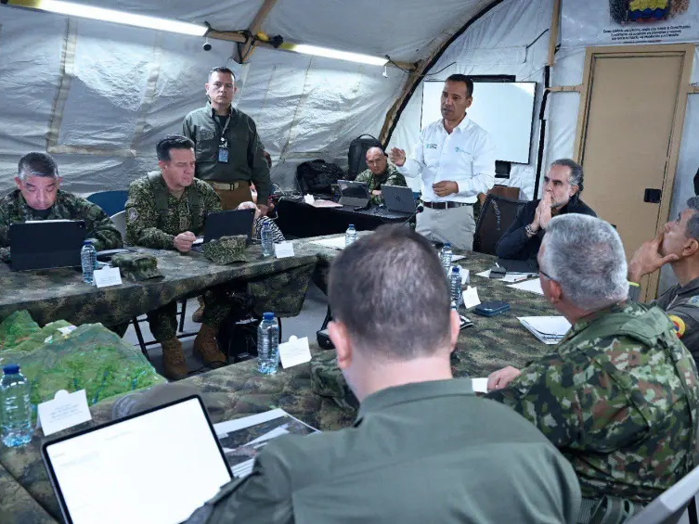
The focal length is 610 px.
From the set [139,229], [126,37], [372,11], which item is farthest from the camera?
[372,11]

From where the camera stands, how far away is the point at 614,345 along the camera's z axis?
131cm

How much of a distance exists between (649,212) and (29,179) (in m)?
5.09

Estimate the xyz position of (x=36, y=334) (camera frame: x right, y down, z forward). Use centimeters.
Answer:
(-104, 24, 204)

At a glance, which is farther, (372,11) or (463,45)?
(463,45)

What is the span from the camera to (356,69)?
6.56 m

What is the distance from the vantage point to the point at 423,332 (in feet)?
2.83

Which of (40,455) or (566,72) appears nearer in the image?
(40,455)

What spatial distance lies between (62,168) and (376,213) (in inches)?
105

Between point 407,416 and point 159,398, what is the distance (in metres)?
0.85

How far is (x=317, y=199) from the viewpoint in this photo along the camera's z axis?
6185mm

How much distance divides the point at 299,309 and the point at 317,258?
32 centimetres

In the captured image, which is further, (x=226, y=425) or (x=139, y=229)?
(x=139, y=229)

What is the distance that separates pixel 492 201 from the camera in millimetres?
4086

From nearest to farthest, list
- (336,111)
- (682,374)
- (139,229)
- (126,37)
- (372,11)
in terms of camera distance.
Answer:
(682,374) → (139,229) → (126,37) → (372,11) → (336,111)

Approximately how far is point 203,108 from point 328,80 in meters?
2.02

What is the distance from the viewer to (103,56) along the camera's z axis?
15.4 feet

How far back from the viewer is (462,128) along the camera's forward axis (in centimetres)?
427

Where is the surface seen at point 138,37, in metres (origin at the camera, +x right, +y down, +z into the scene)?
(-1.64, -1.75, 4.78)

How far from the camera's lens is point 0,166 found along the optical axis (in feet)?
15.5

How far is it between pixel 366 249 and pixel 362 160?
6.29 meters

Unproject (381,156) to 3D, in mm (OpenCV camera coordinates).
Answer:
(315, -1056, 6116)

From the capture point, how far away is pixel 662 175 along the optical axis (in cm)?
554
